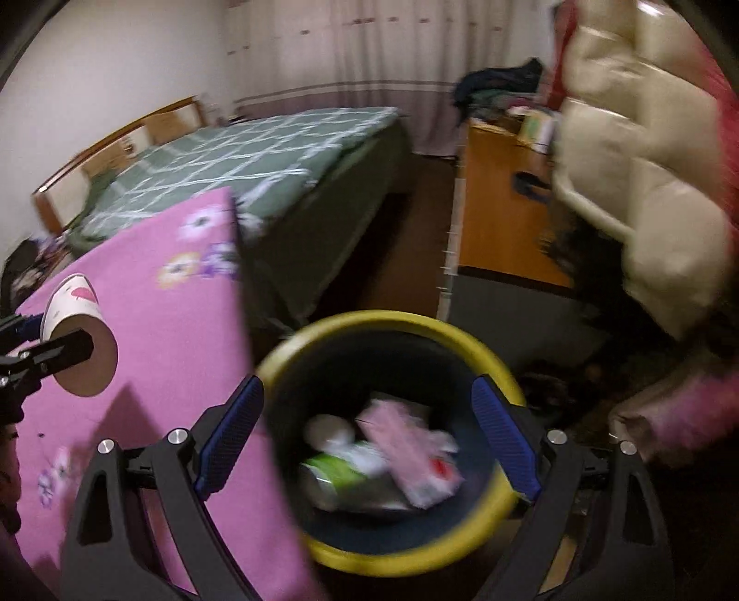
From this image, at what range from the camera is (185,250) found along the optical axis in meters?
0.298

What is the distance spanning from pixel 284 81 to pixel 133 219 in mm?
2433

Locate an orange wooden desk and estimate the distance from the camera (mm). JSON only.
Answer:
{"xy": [499, 203], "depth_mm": 674}

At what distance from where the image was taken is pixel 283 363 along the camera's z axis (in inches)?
9.67

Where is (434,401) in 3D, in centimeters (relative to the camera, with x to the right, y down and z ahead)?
(8.2, 12.1, 32.3)

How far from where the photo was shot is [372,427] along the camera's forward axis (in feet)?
0.879

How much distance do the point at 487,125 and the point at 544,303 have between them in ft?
4.561

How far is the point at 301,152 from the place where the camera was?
1.006 m

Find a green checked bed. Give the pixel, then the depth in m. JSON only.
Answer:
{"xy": [240, 161], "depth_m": 1.105}

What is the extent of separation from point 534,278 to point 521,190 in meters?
0.403

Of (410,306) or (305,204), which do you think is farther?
(410,306)

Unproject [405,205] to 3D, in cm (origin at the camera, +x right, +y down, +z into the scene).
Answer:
(27.2, -67.0, 188.9)

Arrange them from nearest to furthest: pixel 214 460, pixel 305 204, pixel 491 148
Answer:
pixel 214 460, pixel 305 204, pixel 491 148

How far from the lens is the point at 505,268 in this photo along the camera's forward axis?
1.636ft

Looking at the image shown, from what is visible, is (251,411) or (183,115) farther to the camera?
(183,115)

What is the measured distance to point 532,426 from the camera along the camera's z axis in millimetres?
73

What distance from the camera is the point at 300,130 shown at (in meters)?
1.381

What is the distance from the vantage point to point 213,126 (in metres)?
2.385

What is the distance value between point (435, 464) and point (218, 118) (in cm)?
357.5
